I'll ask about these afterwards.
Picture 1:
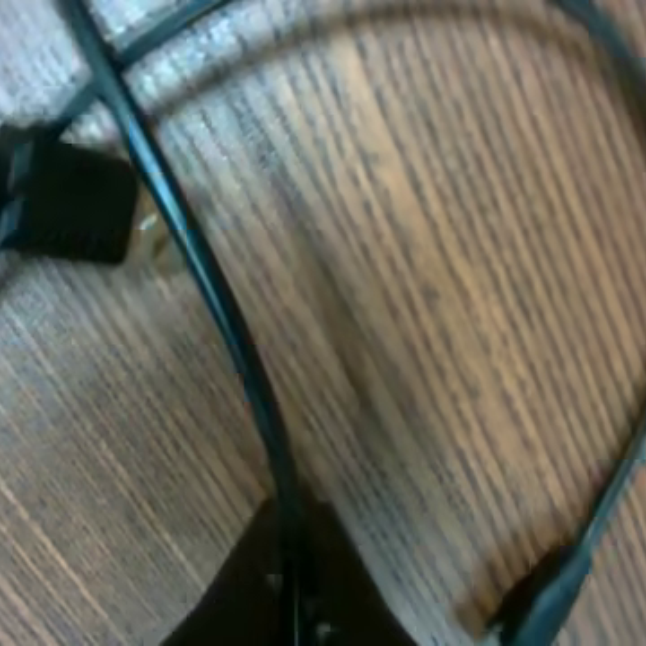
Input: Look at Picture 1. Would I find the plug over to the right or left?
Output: Right
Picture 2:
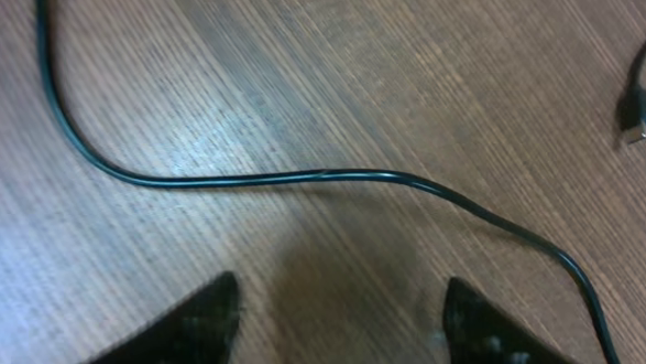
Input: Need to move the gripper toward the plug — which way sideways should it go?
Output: Right
